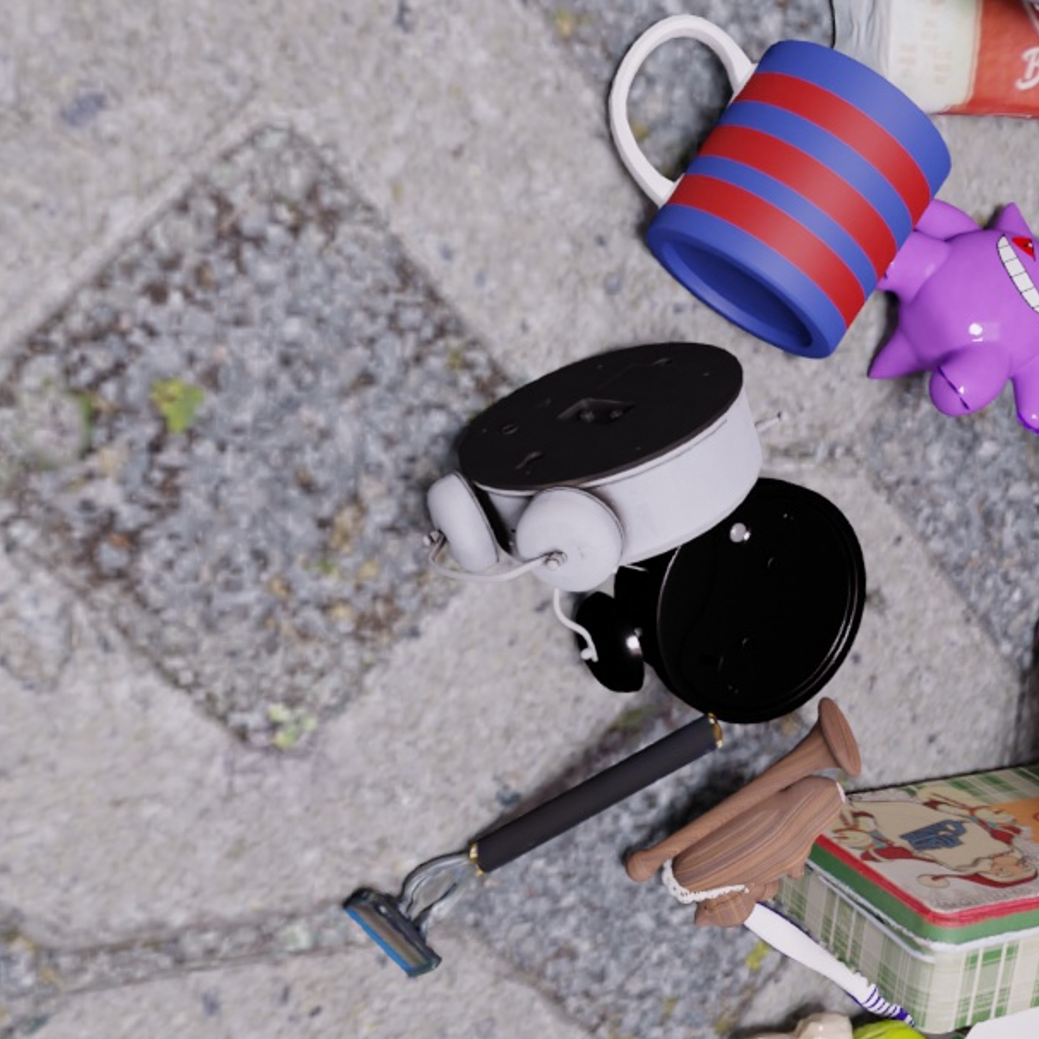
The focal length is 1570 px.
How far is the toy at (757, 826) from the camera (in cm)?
59.2
